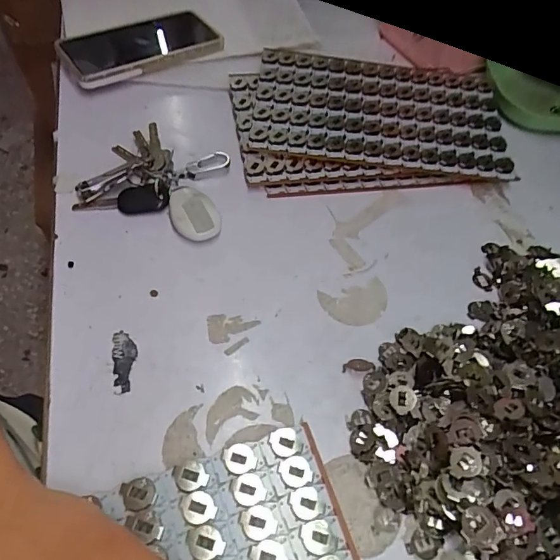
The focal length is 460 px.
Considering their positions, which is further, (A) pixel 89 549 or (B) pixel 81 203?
(B) pixel 81 203

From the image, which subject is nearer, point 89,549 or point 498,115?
point 89,549

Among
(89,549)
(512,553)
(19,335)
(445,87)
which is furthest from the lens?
(19,335)

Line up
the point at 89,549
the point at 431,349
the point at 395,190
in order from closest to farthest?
1. the point at 89,549
2. the point at 431,349
3. the point at 395,190

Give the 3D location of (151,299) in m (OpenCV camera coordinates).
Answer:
(-0.096, 0.015, 0.342)

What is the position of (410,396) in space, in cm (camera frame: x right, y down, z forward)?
(8.5, 7.6, 29.6)

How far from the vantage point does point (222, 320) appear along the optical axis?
33.5cm

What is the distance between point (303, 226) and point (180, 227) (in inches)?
4.01

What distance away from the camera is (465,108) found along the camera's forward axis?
45.9cm

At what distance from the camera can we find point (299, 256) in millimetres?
369

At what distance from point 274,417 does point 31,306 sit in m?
1.083

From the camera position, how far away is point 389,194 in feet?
1.378

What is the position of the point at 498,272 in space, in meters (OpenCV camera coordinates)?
(0.178, -0.006, 0.373)

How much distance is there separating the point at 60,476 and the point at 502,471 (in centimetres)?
25.5

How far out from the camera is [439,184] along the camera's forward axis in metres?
0.424

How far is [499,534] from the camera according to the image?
252 mm

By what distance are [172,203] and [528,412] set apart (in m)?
0.299

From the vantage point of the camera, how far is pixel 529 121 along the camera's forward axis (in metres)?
0.455

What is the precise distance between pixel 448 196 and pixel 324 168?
117 mm

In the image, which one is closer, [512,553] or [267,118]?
[512,553]

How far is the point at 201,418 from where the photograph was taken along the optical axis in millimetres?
295

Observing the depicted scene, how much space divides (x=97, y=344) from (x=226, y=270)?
10.8 centimetres

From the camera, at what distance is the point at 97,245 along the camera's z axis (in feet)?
1.206
